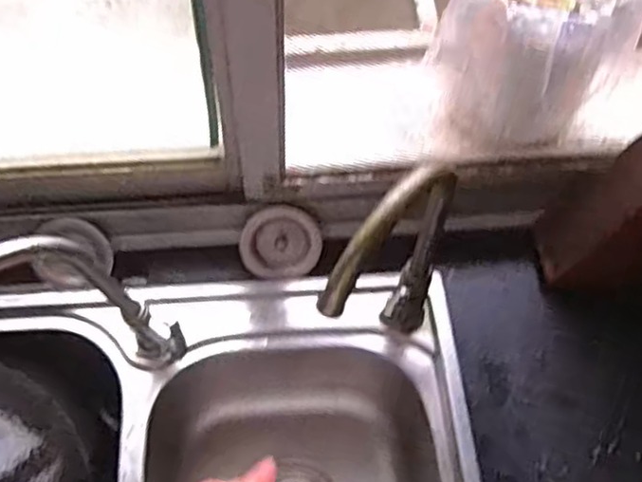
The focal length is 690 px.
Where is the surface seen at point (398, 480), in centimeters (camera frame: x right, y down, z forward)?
(8.5, 26.8, 77.7)

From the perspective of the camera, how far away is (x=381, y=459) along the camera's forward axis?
2.599ft

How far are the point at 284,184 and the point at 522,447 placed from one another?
345 millimetres

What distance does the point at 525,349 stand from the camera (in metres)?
0.73

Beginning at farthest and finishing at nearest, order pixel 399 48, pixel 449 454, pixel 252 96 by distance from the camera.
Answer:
pixel 399 48 → pixel 449 454 → pixel 252 96

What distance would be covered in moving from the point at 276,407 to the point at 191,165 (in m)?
0.31

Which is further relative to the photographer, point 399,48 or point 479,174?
point 399,48

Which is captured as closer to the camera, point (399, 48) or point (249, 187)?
point (249, 187)

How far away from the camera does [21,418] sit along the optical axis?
2.131 ft

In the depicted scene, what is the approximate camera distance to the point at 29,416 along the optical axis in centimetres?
66.2

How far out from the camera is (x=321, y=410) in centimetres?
81.6

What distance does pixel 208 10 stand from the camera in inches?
20.67

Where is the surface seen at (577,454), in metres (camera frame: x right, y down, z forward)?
(0.242, 0.204, 0.673)

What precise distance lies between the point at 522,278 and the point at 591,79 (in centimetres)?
21.6

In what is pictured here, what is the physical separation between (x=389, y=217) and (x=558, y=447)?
0.36 m

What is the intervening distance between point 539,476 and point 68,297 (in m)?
0.51

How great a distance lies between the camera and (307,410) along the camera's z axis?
2.679 ft

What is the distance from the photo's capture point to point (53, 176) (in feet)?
2.24

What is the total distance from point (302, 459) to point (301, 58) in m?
0.48

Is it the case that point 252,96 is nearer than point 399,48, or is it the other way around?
point 252,96

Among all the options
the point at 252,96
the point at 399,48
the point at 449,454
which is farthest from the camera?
the point at 399,48

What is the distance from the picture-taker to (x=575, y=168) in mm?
711

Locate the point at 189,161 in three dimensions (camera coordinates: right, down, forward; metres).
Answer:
(-0.136, -0.080, 0.696)
